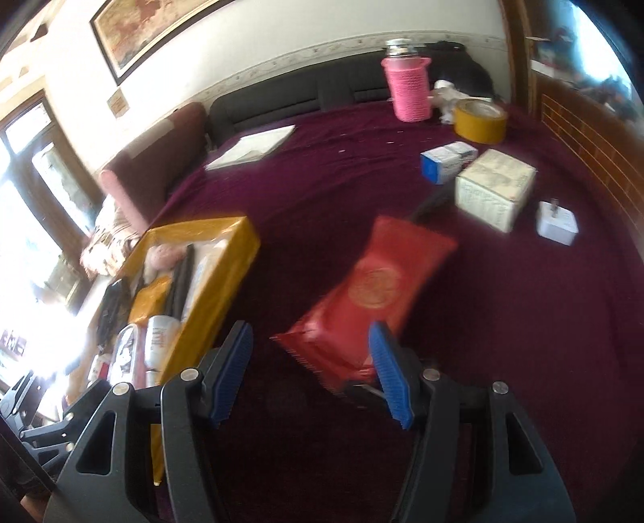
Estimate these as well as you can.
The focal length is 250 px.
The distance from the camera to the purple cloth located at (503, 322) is 15.0 centimetres.
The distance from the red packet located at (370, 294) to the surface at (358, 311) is 1.7 centimetres.
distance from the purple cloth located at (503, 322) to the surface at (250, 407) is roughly 21.5 centimetres
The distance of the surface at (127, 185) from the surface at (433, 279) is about 143.1 centimetres.
